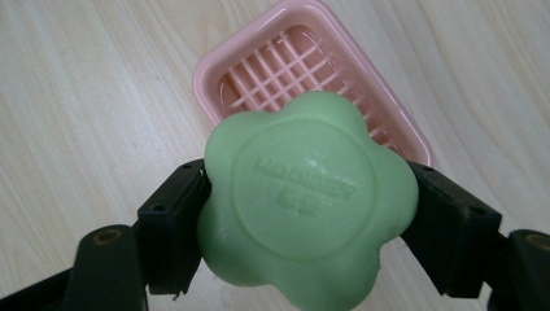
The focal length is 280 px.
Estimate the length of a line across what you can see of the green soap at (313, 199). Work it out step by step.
Real span ≈ 5.4 cm
Edges: (205, 161), (403, 231)
Span in pixels = √((403 - 205)² + (231 - 161)²) = 210 px
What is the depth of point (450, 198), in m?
0.070
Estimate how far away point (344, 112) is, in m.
0.069
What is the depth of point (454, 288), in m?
0.069
